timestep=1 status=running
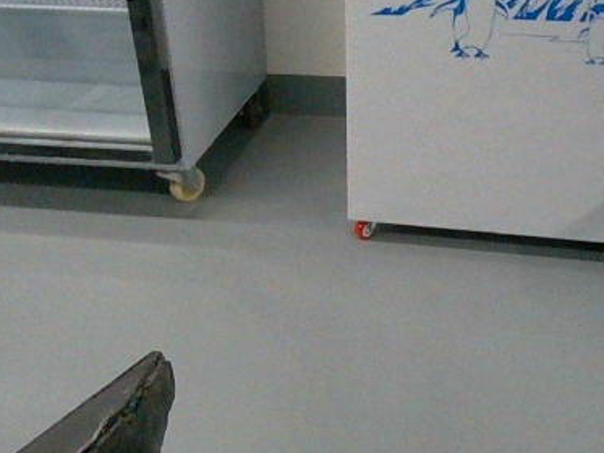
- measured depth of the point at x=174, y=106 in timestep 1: 97.4 cm
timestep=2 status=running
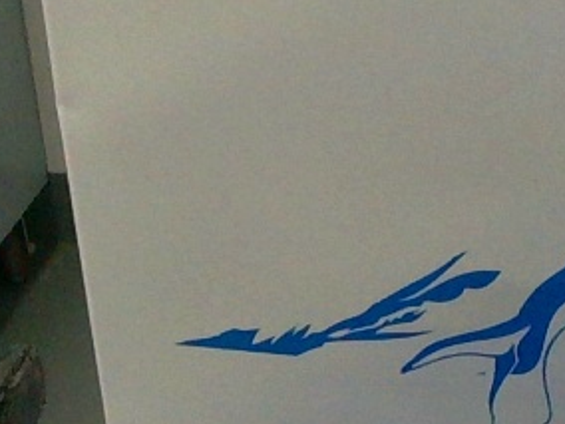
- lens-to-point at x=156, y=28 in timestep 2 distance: 23.9 cm
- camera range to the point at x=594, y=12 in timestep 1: 77.5 cm
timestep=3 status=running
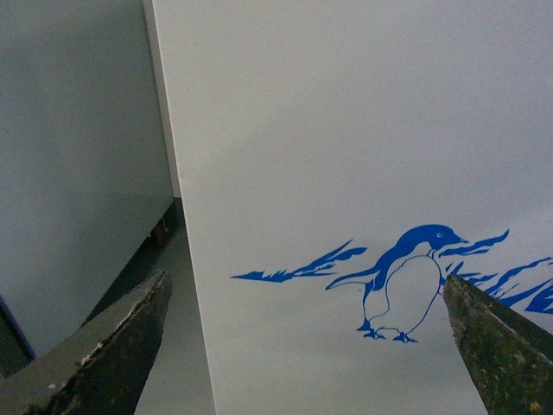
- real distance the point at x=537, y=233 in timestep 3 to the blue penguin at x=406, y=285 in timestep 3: 10.0 cm
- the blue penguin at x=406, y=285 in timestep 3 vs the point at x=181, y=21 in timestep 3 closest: the point at x=181, y=21 in timestep 3
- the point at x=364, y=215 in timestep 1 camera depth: 98.2 cm
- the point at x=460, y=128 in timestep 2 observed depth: 24.1 cm
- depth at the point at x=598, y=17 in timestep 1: 77.6 cm
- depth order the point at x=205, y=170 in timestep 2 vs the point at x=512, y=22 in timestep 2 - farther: the point at x=205, y=170 in timestep 2
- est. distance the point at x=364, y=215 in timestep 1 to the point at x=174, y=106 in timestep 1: 32.4 cm
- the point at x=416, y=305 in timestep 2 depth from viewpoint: 27.7 cm
